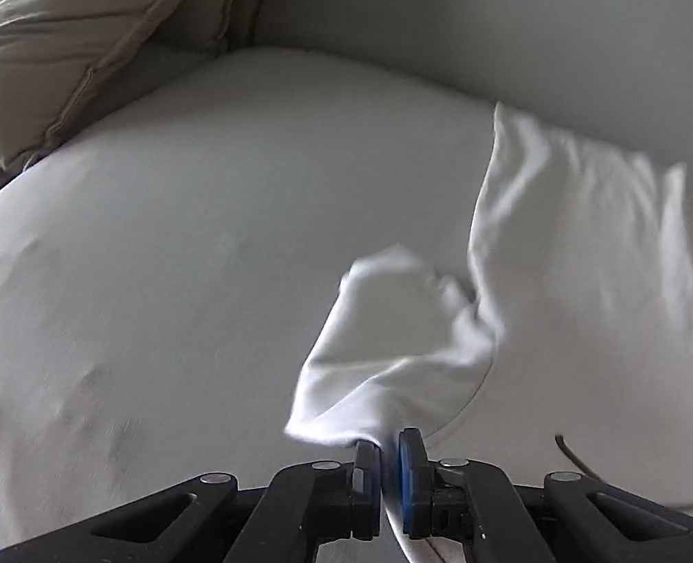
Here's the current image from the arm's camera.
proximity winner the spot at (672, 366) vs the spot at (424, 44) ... The spot at (672, 366)
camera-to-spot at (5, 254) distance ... 320 mm
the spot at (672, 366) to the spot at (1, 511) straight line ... 415 mm
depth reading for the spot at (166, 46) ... 633 mm
